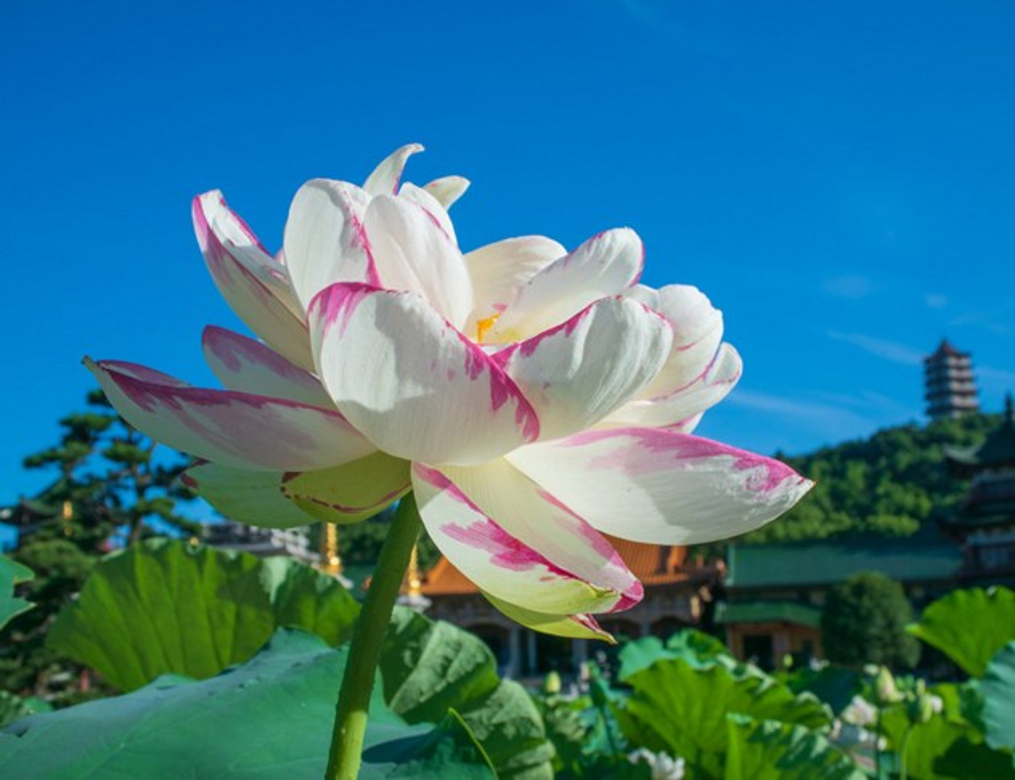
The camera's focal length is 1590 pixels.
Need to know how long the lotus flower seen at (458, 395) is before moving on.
9.2 inches.
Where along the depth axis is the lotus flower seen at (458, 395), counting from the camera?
20.1 inches.
